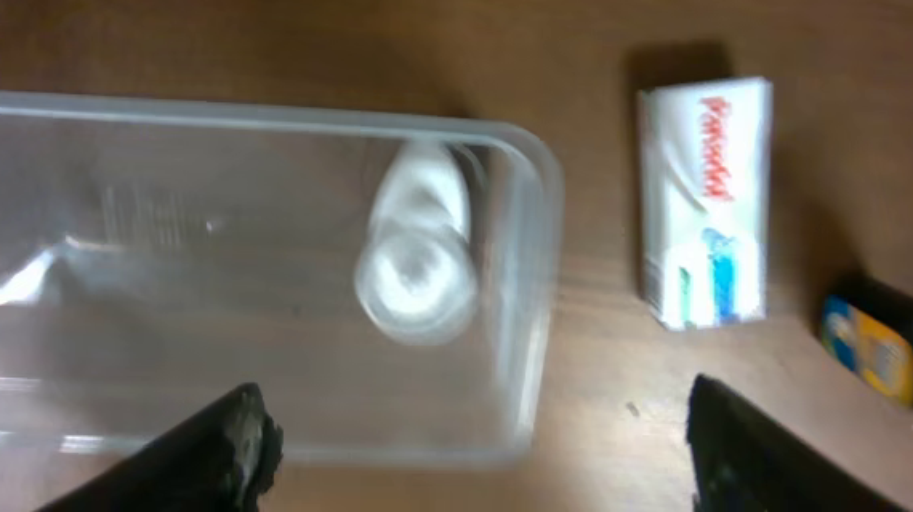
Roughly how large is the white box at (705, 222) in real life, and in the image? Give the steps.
Real size ≈ 12.3 cm
Edge pixels: (705, 84), (705, 325)
Size in pixels = 325 − 84 = 241 px
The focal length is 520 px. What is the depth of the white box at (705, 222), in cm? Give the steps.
Depth = focal length × real size / size in pixels = 520 × 12.3 / 241 = 26.5 cm
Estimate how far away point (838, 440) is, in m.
0.32
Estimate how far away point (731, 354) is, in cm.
30.5
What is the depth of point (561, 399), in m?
0.31
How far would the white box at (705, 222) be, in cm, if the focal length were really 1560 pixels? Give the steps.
Depth = focal length × real size / size in pixels = 1560 × 12.3 / 241 = 79.6 cm
